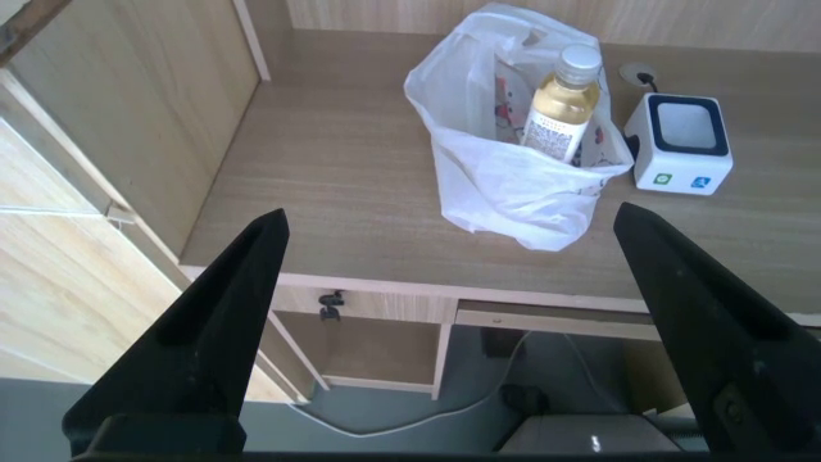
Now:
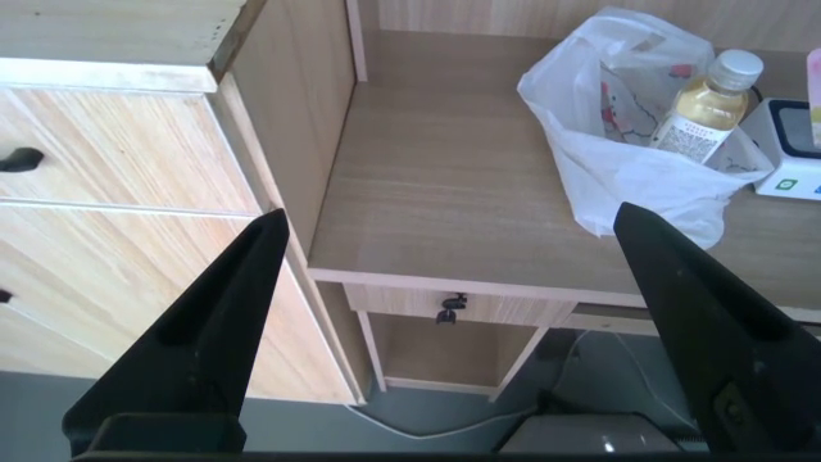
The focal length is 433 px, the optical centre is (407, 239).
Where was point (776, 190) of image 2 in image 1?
[655, 185]
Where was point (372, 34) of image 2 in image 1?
[282, 32]
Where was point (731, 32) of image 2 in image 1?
[636, 29]
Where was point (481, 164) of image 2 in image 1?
[369, 161]
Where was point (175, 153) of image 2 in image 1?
out of view
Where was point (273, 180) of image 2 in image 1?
[103, 176]
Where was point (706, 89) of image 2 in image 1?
[555, 83]
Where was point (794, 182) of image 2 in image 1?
[669, 177]
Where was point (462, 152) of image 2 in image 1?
[353, 149]
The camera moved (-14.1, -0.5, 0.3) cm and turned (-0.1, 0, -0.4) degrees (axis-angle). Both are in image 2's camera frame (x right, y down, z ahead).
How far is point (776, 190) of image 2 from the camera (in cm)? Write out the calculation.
Same point in image 1: (655, 185)
Lens distortion: small
With the camera's turn undone = (655, 185) rotated by (0.1, 0, 0.4) degrees = (655, 186)
Disparity in x = 655 - 776 = -121 px
Pixels from centre = 655 - 407 = 248 px
Depth = (focal length * move right - pixels from centre * move ahead) / disparity = (433 * (-14.1) - 248 * 0.3) / (-121) = (-6105.3 - 74.4) / (-121) = -6179.7 / (-121) = 51.1 cm
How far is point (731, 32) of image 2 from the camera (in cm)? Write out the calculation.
Same point in image 1: (636, 29)
Lens distortion: small
With the camera's turn undone = (636, 29) rotated by (0.1, 0, 0.4) degrees = (638, 30)
Disparity in x = 638 - 731 = -93 px
Pixels from centre = 638 - 407 = 231 px
Depth = (focal length * move right - pixels from centre * move ahead) / disparity = (433 * (-14.1) - 231 * 0.3) / (-93) = (-6105.3 - 69.3) / (-93) = -6174.6 / (-93) = 66.4 cm
